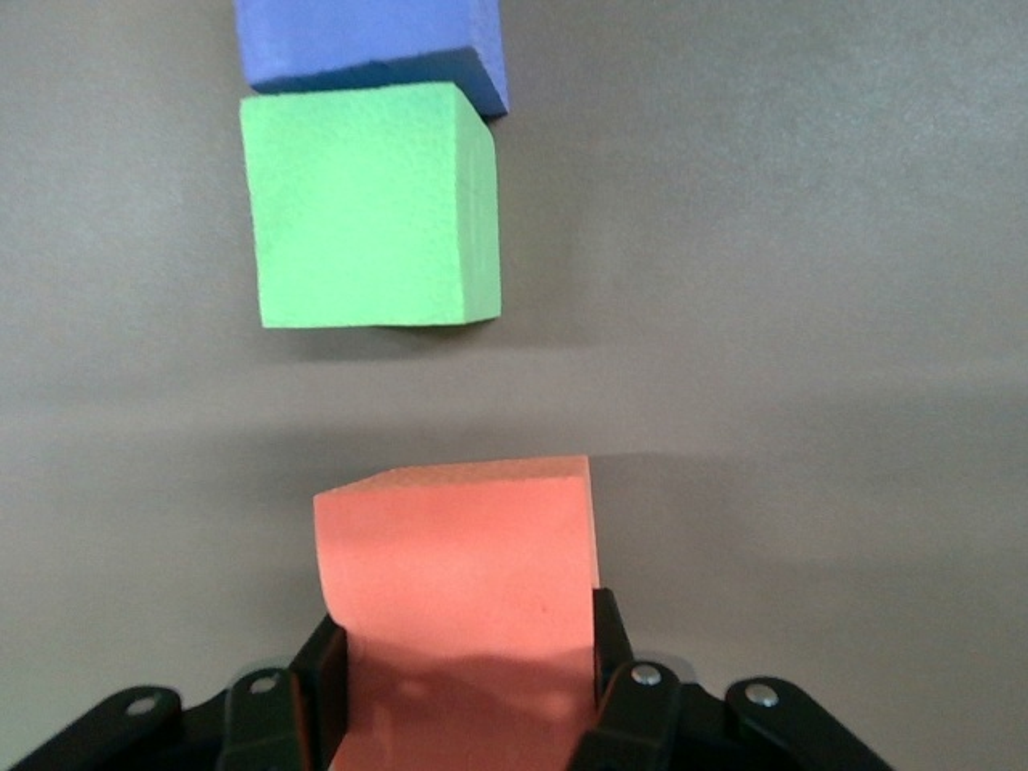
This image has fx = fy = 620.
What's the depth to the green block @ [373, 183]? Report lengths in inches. 6.0 inches.
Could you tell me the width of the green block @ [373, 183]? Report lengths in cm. 7.2 centimetres.
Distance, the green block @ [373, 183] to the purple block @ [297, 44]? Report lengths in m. 0.038 metres.
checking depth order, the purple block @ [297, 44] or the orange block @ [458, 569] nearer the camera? The orange block.
